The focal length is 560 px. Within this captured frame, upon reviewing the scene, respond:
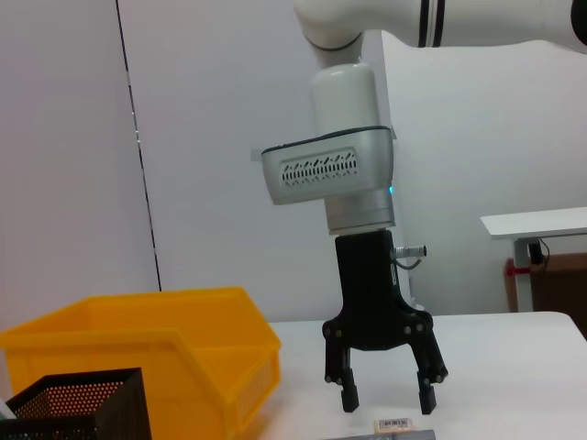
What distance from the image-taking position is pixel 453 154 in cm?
233.1

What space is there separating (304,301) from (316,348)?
150 mm

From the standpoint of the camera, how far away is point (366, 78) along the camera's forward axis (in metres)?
0.448

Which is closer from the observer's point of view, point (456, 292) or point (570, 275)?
point (570, 275)

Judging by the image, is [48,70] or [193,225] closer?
[48,70]

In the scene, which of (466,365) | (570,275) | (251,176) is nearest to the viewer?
(466,365)

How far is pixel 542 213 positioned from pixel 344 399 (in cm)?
188.8

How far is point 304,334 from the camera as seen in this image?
766 mm

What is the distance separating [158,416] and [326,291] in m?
0.429

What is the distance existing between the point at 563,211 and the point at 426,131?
24.13 inches

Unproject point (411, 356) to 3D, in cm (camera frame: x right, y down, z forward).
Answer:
(13.9, 15.1, 63.2)

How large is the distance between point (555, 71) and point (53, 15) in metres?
2.031

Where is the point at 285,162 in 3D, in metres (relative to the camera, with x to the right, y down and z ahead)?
(-0.001, -0.045, 0.425)

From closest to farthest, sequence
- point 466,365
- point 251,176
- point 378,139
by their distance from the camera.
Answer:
1. point 378,139
2. point 466,365
3. point 251,176

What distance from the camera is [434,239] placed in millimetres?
2400

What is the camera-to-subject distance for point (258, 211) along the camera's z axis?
848mm

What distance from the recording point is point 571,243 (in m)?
2.226

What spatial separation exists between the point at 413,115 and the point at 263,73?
164.4 centimetres

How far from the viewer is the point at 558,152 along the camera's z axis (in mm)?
2244

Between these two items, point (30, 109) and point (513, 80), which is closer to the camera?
point (30, 109)

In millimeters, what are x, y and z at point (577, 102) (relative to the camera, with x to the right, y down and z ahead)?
(1133, -471, 2206)

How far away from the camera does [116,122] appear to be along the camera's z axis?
2.727 ft

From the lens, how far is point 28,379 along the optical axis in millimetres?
475
